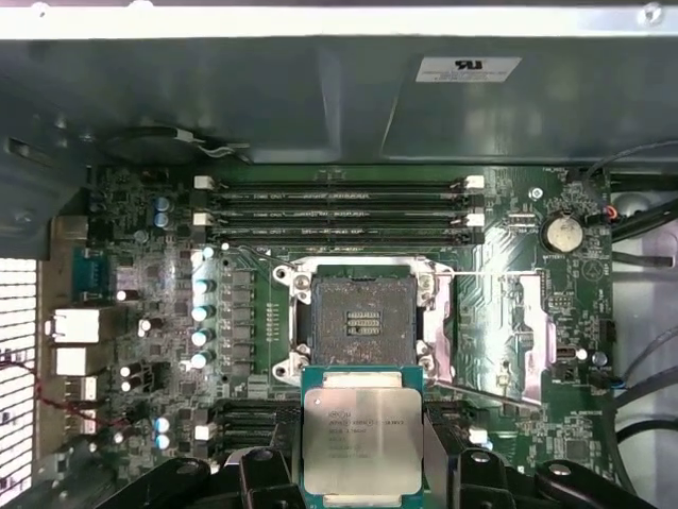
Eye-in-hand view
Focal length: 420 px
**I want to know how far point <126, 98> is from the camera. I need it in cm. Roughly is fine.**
16

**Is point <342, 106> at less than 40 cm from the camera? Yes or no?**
Yes.

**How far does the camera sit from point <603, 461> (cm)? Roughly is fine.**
24

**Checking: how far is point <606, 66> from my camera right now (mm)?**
130

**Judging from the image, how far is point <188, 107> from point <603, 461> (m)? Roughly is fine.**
0.28

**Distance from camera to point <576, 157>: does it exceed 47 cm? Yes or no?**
No.

